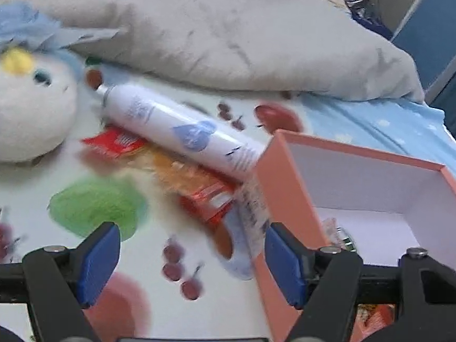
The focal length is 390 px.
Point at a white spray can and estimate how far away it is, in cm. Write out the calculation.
Pixel: (178, 130)
Edge pixels: (166, 149), (186, 106)
Size in pixels = √((186 − 166)² + (149 − 106)²) = 47 px
Actual size ≈ 5.8 cm
Distance = focal length × actual size ÷ size in pixels = 390 × 5.8 ÷ 47 = 48.1 cm
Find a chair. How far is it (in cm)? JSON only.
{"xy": [435, 31], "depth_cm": 164.1}
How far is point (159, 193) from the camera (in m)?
0.45
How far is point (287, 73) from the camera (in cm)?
66.5
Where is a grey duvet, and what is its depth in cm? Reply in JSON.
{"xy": [194, 31], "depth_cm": 64.4}
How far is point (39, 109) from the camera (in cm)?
35.9
